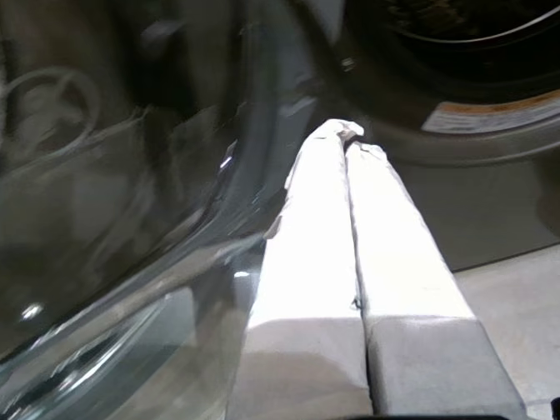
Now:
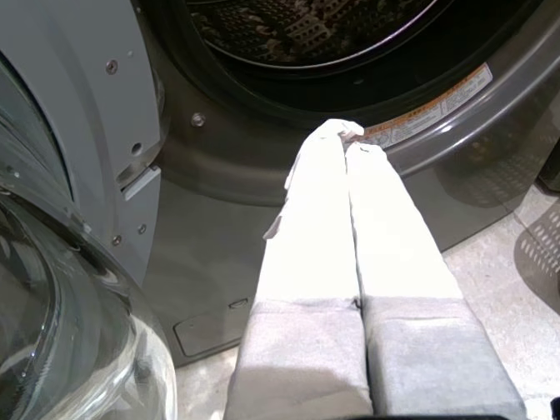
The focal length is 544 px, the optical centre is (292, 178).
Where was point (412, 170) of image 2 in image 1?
[520, 161]
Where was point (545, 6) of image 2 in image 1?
out of view
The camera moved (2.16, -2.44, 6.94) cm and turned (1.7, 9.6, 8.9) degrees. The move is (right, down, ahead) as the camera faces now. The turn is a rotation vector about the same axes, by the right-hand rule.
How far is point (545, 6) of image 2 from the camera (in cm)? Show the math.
In image 1: out of view, so can't triangulate
Depth: about 59.2 cm
